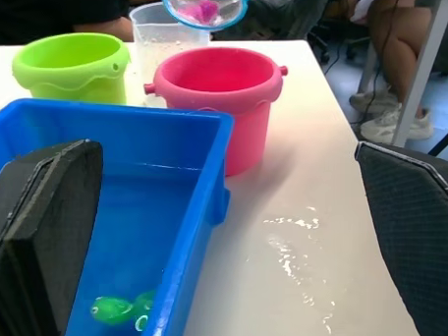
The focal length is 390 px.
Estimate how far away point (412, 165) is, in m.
0.075
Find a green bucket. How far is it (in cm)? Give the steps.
Position in the image: (92, 66)
Endpoints: (13, 62), (124, 70)
Size in pixels = sqrt((124 - 13)**2 + (70 - 62)**2) = 111 px
Actual size ~ 10.5 cm
Distance from the camera = focal length * actual size / size in pixels = 390 * 10.5 / 111 = 36.9 cm
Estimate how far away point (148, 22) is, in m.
0.444
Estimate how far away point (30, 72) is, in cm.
34.9
